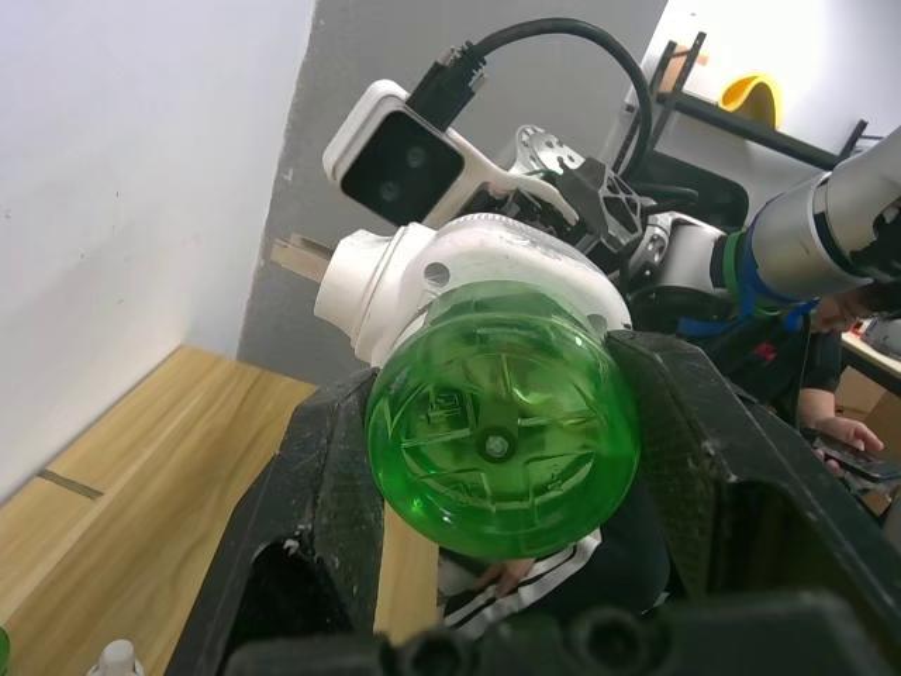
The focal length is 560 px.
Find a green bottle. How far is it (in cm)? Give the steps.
Position in the image: (501, 421)
Opposite edges: (402, 347), (612, 509)
Size in pixels = sqrt((612 - 402)^2 + (509 - 347)^2) = 265 px
Physical size: about 4.3 cm
Depth = focal length * physical size / size in pixels = 560 * 4.3 / 265 = 9.1 cm
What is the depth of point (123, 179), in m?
0.381
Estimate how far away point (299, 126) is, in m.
0.646
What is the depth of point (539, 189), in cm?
22.5
